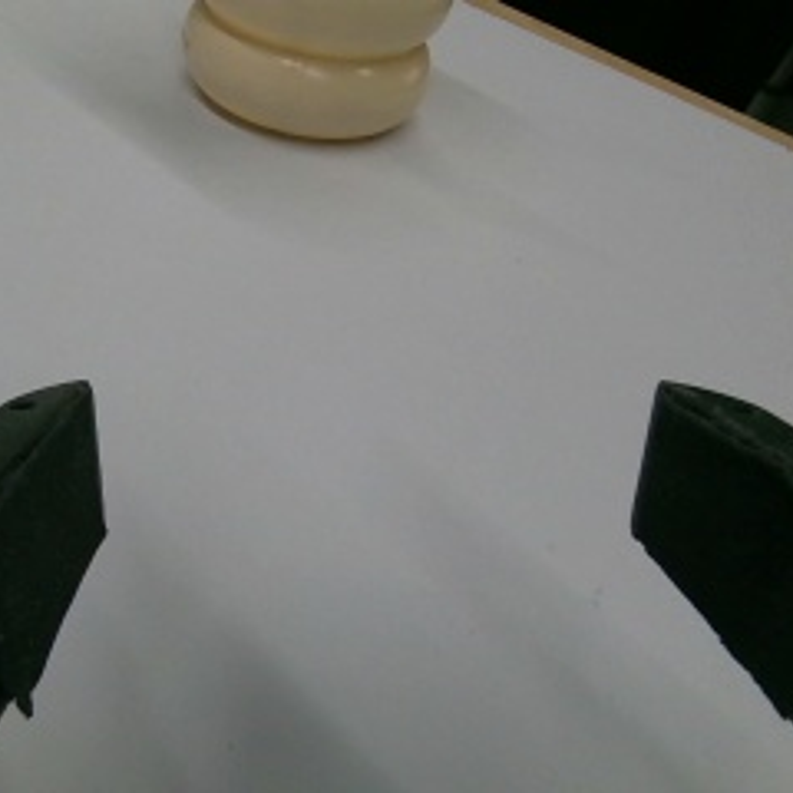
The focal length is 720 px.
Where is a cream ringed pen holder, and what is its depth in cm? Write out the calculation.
Location: (308, 67)
Endpoints: (189, 69), (427, 69)
Apparent size = 427 − 189 = 238 px
Real size ≈ 9.3 cm
Depth = focal length × real size / apparent size = 720 × 9.3 / 238 = 28.1 cm
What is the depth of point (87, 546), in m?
0.095
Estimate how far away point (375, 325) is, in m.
0.213
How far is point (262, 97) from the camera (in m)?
0.266
